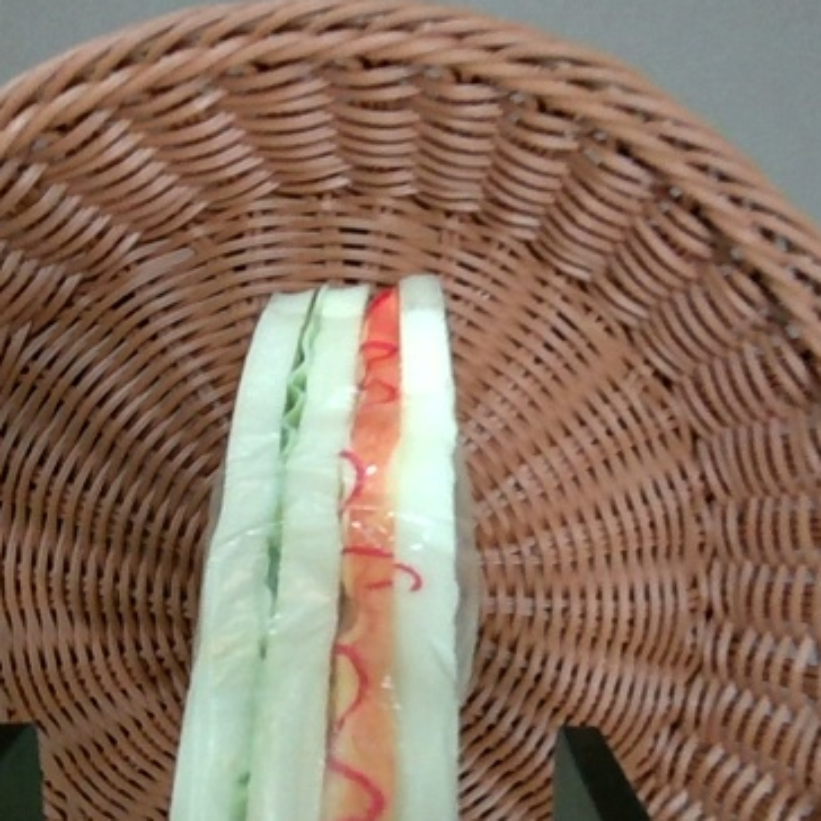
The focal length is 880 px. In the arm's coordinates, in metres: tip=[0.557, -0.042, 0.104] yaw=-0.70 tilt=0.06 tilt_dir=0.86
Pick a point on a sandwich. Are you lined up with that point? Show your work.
Sandwich: at (330, 625)
Where the gripper would land: (304, 738)
Error right in the picture ≈ 0.005 m
Error up in the picture ≈ 0.021 m
Picture right, in the arm's axes = (cos(yaw), sin(yaw)) = (cos(-0.70), sin(-0.70)) = (0.765, -0.644)
Picture up, in the arm's axes = (-sin(yaw), cos(yaw)) = (0.644, 0.765)
Move = error right × picture right + error up × picture up = 0.005 × (0.765, -0.644) + 0.021 × (0.644, 0.765) = (0.017, 0.013) m
Goal = tip + move = (0.557, -0.042) + (0.017, 0.013) = (0.574, -0.029) m
Length of the move = √(0.017² + 0.013²) = 0.021 m
Lined up (within 0.02 m)? 0.021 ≥ 0.02, so no
